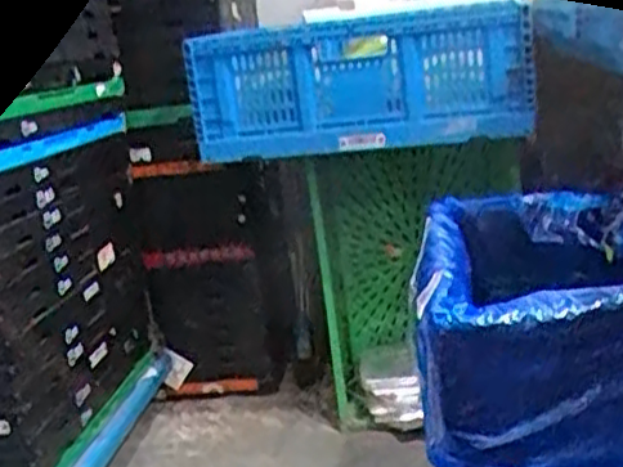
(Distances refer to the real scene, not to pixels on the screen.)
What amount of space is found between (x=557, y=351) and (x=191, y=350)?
5.446ft

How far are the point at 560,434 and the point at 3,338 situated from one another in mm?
968

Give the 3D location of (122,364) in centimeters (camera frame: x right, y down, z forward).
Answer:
(-39.6, 27.6, 183.5)

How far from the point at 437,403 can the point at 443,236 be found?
0.267m

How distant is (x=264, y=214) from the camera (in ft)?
7.062

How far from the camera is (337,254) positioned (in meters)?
2.038

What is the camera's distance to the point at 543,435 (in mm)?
618

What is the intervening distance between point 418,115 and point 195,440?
90.4cm

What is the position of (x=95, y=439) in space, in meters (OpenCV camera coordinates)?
(-0.419, 0.401, 1.703)

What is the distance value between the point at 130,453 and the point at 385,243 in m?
0.752

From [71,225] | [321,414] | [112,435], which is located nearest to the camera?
[71,225]

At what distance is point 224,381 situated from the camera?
83.97 inches

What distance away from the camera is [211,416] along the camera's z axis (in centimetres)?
204.8

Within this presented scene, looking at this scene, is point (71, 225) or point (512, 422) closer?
point (512, 422)

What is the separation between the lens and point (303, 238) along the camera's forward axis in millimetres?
2142

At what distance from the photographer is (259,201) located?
2.145 metres

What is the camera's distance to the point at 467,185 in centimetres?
198.8

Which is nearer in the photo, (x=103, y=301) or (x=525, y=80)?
(x=525, y=80)

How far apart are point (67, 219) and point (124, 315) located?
372 millimetres

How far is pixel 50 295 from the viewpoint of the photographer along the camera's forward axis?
1.437 m

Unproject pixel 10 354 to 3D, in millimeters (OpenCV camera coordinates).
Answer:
(-463, 186, 1350)

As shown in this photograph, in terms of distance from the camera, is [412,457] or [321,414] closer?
[412,457]

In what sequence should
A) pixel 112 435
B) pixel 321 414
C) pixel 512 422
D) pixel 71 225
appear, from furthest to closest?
pixel 321 414 > pixel 112 435 > pixel 71 225 > pixel 512 422
